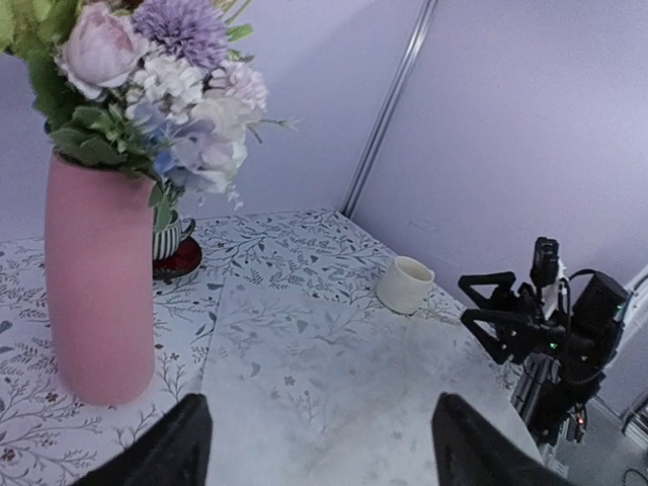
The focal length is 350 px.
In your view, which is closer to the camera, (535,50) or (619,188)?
(619,188)

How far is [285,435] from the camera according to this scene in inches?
14.42

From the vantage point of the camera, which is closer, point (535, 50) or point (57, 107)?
point (57, 107)

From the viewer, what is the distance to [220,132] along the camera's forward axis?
164 millimetres

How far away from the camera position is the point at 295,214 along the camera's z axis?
0.924 metres

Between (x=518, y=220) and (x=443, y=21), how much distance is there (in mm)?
583

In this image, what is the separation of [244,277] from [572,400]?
658 millimetres

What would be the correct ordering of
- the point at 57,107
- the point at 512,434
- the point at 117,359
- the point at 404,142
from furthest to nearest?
1. the point at 404,142
2. the point at 512,434
3. the point at 117,359
4. the point at 57,107

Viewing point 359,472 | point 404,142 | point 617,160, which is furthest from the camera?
point 404,142

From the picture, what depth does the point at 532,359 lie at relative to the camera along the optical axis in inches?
26.83

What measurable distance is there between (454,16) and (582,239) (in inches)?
26.54

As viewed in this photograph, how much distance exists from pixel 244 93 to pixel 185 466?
0.583 feet

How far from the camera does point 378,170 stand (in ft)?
3.343

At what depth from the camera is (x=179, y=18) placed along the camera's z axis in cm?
14.9

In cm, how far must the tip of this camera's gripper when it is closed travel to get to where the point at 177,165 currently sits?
13.9

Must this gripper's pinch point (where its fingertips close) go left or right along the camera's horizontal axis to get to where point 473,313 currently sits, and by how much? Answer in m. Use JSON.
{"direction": "right", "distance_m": 0.167}

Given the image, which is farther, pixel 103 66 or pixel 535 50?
pixel 535 50

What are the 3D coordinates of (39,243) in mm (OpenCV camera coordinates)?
(-488, 8, 463)

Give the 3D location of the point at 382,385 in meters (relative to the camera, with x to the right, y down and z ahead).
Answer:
(0.094, 0.224, 0.491)

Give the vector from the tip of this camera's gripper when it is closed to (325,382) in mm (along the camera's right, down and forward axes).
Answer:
(6, 153, 371)

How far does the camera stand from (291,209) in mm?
928

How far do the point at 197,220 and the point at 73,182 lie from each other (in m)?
0.539

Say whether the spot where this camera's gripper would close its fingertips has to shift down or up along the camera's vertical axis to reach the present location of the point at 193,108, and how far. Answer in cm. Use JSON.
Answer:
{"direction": "up", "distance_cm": 11.5}

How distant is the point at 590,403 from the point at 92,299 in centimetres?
96.9

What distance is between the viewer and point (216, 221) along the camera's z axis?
2.459 ft

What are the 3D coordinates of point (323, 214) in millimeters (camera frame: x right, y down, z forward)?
(7, -71, 990)

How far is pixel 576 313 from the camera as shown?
33.9 cm
